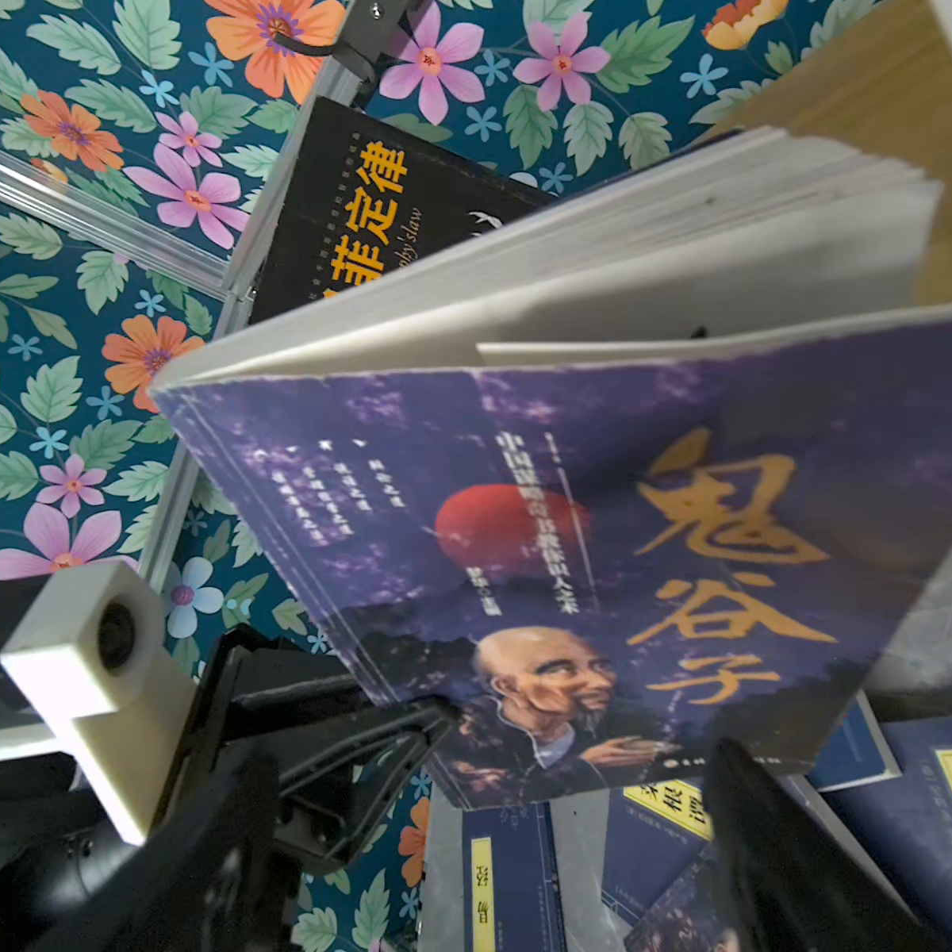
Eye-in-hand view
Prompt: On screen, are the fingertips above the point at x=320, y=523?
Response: No.

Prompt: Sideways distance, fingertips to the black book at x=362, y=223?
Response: I'd say 7 centimeters left.

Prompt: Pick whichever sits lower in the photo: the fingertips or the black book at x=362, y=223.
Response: The fingertips are lower in the photo.

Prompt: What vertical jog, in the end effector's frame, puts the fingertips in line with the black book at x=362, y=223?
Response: The gripper should go 7 centimeters up.

